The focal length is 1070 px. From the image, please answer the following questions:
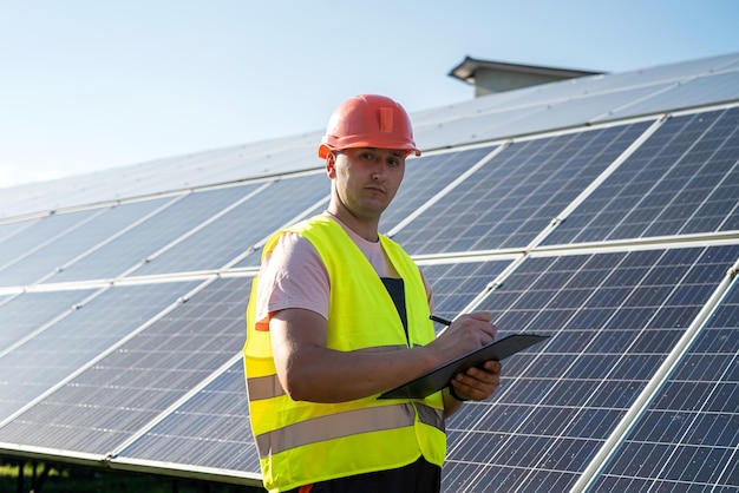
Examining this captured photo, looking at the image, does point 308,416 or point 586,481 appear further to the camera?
point 586,481

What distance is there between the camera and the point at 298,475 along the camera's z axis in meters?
3.16

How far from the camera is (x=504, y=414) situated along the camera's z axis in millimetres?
5250

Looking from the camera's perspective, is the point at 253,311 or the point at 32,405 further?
the point at 32,405

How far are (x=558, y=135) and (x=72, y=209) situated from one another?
732 cm

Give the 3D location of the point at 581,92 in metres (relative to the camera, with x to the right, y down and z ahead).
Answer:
(2.52, -1.83, 12.68)

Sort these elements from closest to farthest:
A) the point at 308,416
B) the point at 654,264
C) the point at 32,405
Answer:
the point at 308,416
the point at 654,264
the point at 32,405

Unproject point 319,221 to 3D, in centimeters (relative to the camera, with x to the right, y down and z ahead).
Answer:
(-16, -8, 331)

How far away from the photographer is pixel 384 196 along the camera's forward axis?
3.34 m

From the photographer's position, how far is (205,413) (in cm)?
637

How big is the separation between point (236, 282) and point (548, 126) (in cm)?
312

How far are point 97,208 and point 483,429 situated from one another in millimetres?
9063

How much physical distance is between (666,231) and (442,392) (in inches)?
126

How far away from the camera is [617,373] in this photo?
518 centimetres

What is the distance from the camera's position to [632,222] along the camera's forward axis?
668 cm

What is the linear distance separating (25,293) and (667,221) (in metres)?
6.49

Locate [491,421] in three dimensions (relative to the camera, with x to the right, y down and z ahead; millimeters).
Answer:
(600, 861, 5242)

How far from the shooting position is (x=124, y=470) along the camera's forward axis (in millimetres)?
6199

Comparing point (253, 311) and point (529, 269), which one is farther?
point (529, 269)

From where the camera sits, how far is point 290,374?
2947mm

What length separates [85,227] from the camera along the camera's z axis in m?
12.3

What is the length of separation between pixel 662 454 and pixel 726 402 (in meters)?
0.41

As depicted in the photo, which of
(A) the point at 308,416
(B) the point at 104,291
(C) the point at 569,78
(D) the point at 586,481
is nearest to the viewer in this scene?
(A) the point at 308,416
